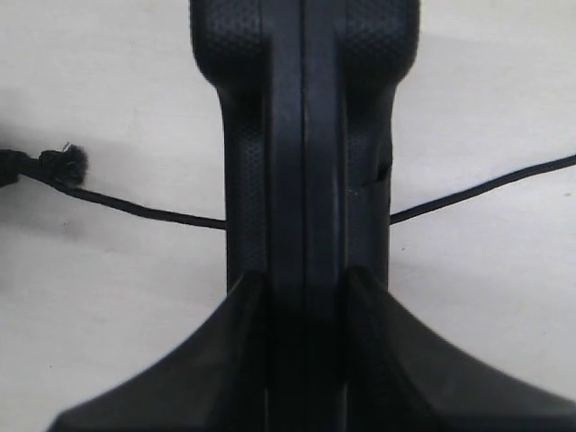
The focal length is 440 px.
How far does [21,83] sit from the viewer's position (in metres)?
0.340

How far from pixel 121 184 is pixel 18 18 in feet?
0.485

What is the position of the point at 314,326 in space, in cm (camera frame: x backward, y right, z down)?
(-11.0, 0.7, 3.2)

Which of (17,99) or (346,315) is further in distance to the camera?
(17,99)

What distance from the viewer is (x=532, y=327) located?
0.305 meters

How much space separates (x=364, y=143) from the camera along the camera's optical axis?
0.135m

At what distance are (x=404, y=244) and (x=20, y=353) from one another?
30.9 centimetres

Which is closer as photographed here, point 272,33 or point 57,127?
point 272,33

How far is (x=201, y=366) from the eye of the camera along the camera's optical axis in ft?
0.232

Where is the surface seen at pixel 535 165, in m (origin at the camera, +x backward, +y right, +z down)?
(-0.299, 0.166, -0.022)

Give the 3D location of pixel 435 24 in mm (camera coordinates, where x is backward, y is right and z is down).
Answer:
(-304, 101, -118)

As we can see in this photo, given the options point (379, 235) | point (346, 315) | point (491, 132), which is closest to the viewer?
point (346, 315)

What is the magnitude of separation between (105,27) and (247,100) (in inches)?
10.12

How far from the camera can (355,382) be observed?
0.340 ft

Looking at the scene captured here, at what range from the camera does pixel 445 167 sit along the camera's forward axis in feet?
1.007

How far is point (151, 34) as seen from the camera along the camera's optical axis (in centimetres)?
32.7

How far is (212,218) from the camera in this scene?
0.329m

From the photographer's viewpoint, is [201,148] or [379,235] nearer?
[379,235]

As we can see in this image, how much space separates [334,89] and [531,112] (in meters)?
0.243

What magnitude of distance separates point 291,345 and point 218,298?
0.759ft

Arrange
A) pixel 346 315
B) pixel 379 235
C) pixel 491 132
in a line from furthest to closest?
1. pixel 491 132
2. pixel 379 235
3. pixel 346 315

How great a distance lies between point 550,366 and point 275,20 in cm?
31.1

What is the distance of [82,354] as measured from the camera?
347 mm
